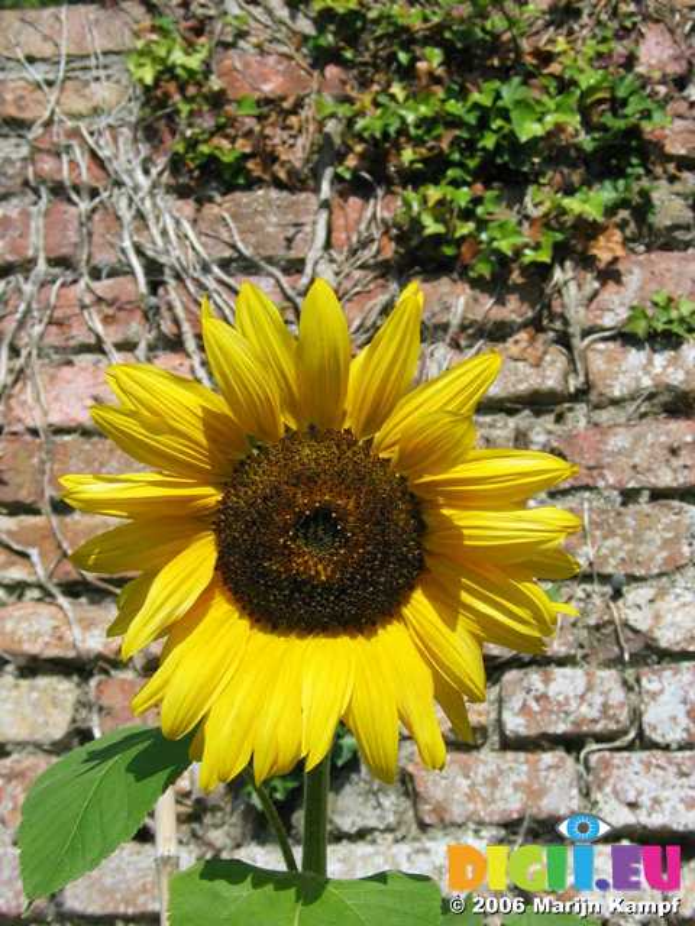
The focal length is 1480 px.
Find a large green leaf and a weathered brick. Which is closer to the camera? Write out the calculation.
Large green leaf: at (297, 897), depth ≈ 91.4 cm
Weathered brick: at (74, 389), depth ≈ 160.8 cm
Depths: 91.4 < 160.8
Closer: large green leaf
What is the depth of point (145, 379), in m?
0.963
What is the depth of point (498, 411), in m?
1.541
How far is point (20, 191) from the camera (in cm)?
170.8
